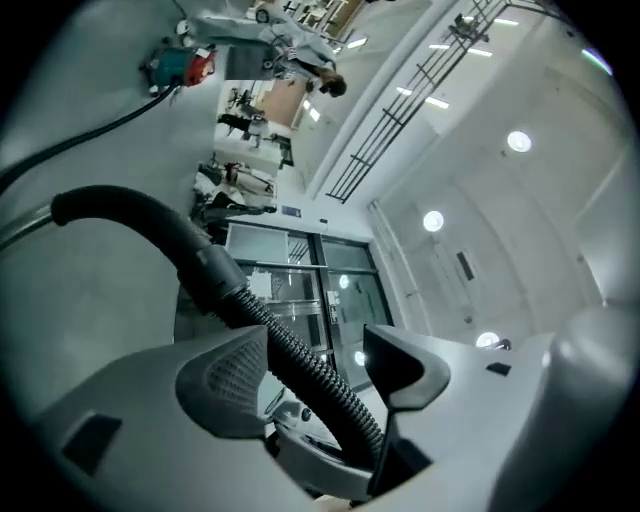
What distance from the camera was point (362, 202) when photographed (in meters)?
4.725

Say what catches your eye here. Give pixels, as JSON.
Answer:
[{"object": "hose", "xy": [291, 345]}]

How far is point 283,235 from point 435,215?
3.718 meters

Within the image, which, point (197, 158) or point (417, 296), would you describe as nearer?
point (197, 158)

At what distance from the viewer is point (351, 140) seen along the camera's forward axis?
2698mm

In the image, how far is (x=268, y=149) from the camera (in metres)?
3.596

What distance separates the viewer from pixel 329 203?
4265 millimetres

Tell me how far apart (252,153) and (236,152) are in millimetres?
398

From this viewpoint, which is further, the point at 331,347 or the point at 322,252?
the point at 322,252

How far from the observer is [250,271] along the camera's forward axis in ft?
8.714

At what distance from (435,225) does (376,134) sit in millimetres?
2555

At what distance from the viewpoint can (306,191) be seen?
3.832 metres

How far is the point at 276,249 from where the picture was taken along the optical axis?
317.2 cm

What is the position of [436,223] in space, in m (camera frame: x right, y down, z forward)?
(2.875, -0.736, 3.114)

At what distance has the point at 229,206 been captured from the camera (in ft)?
8.076

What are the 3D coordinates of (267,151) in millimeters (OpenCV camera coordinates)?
(-1360, -2757, 3530)

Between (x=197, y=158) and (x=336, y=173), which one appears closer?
(x=197, y=158)

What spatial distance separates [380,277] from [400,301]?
856 millimetres
